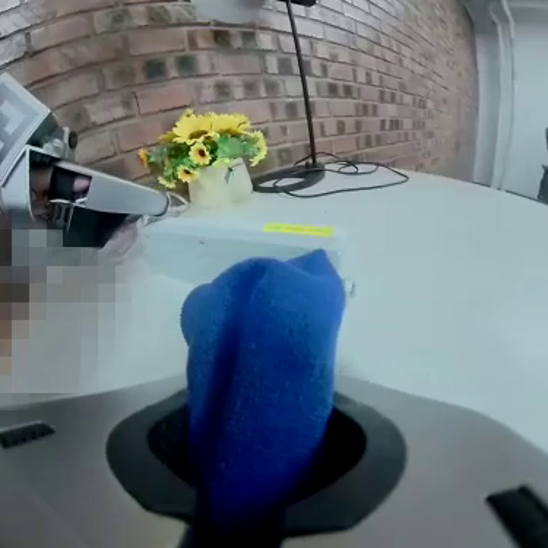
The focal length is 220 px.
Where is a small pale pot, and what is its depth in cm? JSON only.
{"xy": [218, 184], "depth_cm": 37.9}
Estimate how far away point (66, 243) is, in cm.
16.8
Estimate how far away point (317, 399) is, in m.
0.062
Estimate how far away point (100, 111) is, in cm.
31.2
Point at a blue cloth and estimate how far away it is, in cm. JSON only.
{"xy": [257, 329], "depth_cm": 6.7}
